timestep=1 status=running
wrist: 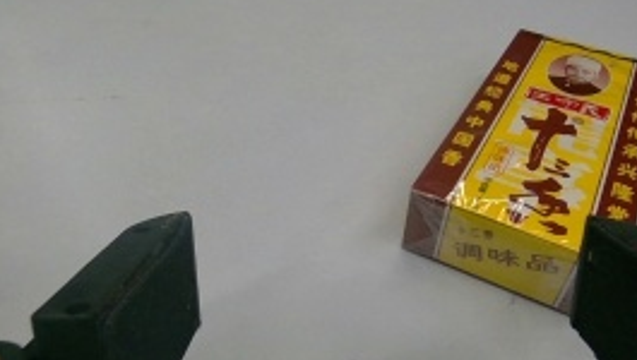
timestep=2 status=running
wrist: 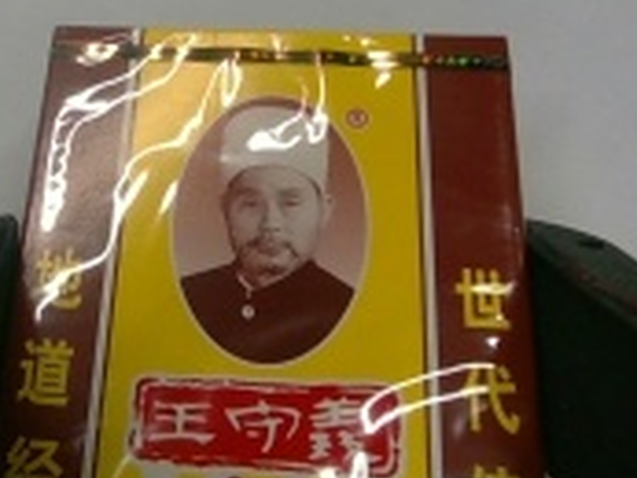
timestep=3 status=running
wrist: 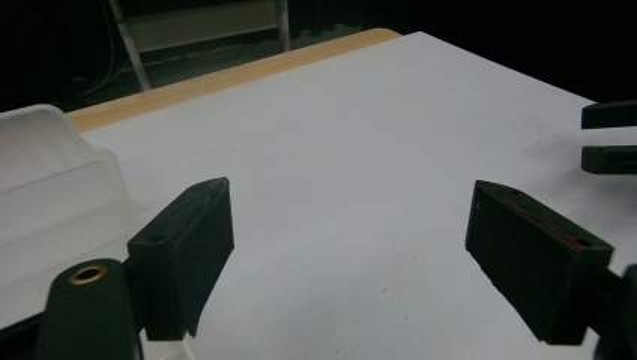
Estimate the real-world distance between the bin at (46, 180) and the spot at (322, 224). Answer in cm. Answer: 19.6 cm.
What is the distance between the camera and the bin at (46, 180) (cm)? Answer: 21.6 cm.
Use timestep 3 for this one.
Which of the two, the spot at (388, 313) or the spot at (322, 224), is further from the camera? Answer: The spot at (322, 224).
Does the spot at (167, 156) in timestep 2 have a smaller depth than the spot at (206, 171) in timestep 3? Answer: Yes.
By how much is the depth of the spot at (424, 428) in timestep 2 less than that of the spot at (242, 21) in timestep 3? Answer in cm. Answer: 148.9 cm.
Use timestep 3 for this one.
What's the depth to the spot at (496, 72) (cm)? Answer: 47.0 cm.
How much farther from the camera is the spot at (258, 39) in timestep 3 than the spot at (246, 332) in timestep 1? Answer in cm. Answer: 177.8 cm.
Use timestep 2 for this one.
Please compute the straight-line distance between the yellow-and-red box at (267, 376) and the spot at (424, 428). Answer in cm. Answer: 1.9 cm.
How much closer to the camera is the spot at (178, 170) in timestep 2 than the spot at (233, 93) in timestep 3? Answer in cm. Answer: 32.9 cm.
